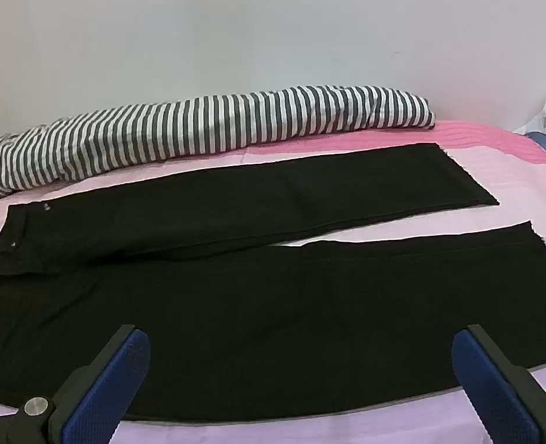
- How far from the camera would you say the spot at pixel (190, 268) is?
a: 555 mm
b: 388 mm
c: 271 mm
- b: 388 mm
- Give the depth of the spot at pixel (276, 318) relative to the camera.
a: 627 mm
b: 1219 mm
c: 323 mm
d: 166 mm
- c: 323 mm
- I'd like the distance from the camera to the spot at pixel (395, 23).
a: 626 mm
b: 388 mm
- a: 626 mm
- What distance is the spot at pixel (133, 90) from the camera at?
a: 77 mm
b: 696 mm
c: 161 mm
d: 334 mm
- b: 696 mm
